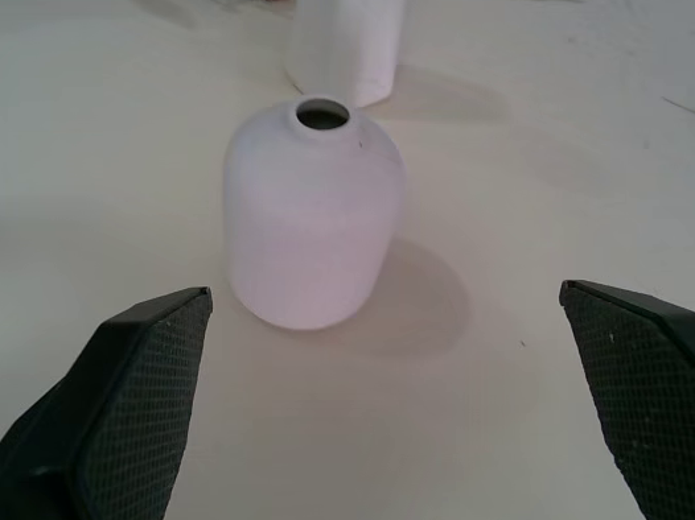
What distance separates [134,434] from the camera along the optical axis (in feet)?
0.222

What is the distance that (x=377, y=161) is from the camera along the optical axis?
0.191m

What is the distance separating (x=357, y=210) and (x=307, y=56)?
0.177 meters

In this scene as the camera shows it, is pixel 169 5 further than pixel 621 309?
Yes

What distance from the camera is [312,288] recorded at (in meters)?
0.202

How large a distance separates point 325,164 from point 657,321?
12.5 cm

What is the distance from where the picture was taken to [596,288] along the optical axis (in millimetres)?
94

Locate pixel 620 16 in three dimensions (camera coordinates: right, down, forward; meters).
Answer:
(0.257, -0.230, 0.482)

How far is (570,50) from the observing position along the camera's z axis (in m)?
0.431

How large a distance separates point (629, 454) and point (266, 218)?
0.139m

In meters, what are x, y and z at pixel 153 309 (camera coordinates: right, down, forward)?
(-0.031, 0.008, 0.084)

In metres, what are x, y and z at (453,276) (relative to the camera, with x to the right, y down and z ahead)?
(0.051, 0.008, 0.248)

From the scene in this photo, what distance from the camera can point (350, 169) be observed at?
182 mm

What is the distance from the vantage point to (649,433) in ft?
0.245

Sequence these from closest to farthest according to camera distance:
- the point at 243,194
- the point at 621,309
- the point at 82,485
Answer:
the point at 82,485 < the point at 621,309 < the point at 243,194

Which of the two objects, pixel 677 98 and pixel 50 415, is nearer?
pixel 50 415

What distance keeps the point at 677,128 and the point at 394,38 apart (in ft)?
0.765

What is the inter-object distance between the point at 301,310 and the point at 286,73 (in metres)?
0.210

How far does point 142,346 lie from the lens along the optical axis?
71mm

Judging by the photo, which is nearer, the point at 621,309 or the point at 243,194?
the point at 621,309

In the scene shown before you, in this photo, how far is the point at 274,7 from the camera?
402 mm

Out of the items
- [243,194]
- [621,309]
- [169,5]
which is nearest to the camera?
[621,309]

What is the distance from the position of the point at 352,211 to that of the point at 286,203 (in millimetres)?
23
